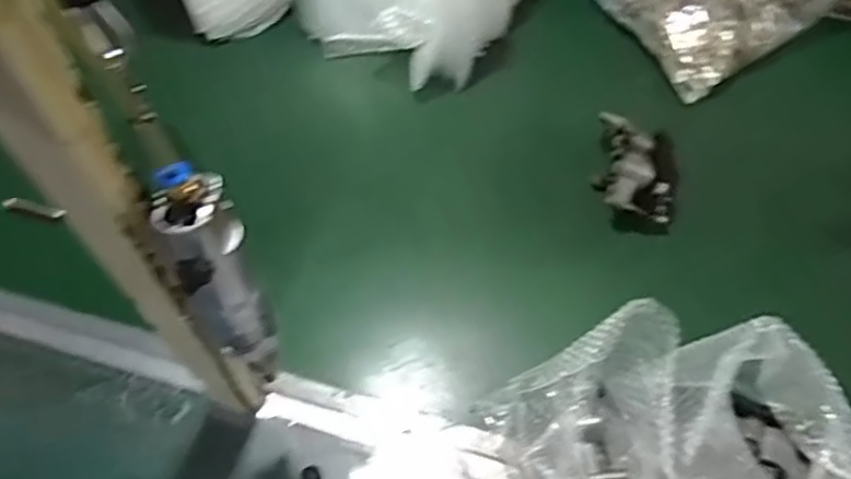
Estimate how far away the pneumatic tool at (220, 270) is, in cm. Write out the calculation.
Edges: (171, 164), (267, 378)
Real size across the line of sight ~ 13.5 cm
Size in pixels = sqrt((267 - 171)**2 + (378 - 164)**2) = 235 px
Focal length ~ 710 px
Depth = focal length * real size / size in pixels = 710 * 13.5 / 235 = 40.8 cm
